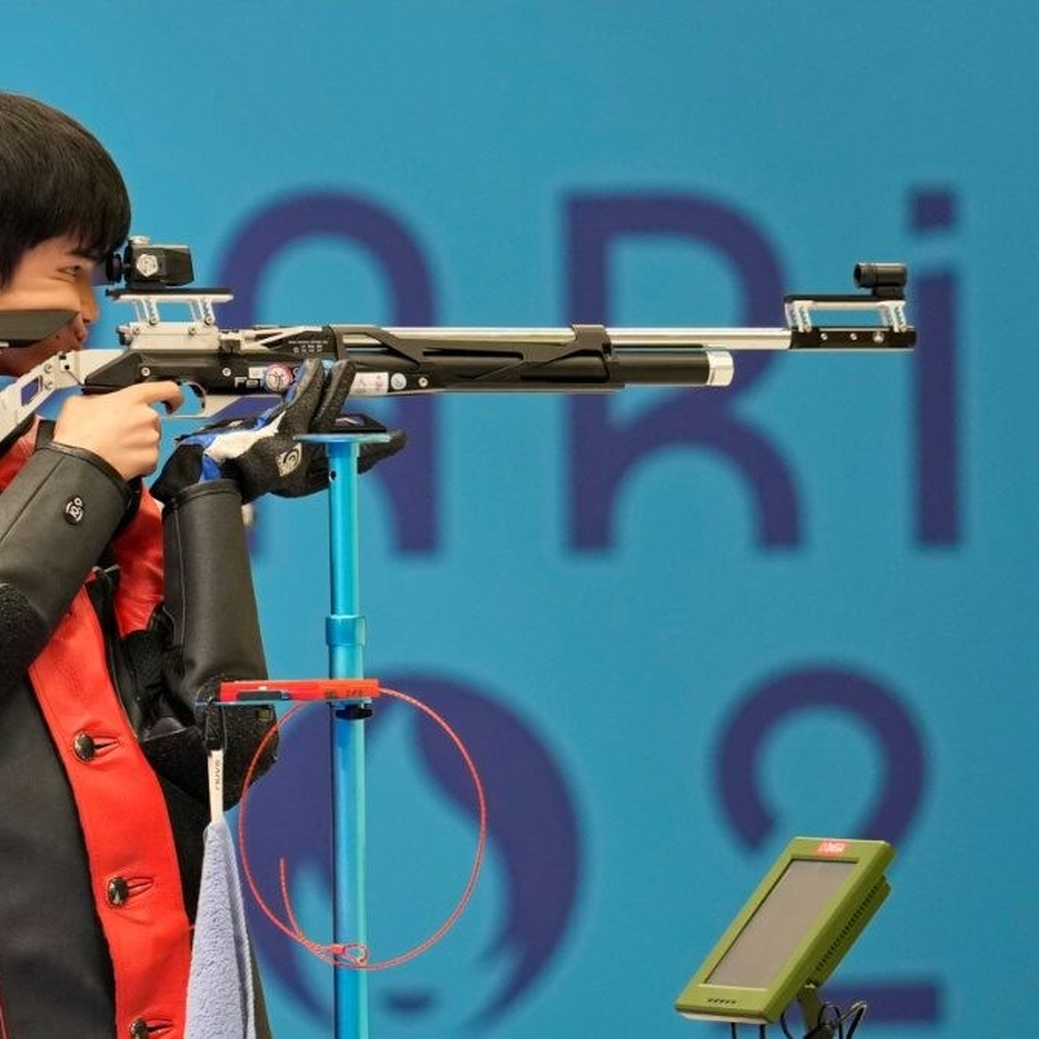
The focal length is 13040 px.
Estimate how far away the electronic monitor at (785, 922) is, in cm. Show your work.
Opposite edges: (871, 839), (736, 1024)
True size ≈ 18.8 cm
Size in the image = sqrt((871 - 736)^2 + (1024 - 839)^2) = 229 px
Depth = focal length * true size / size in the image = 13040 * 18.8 / 229 = 1070.5 cm
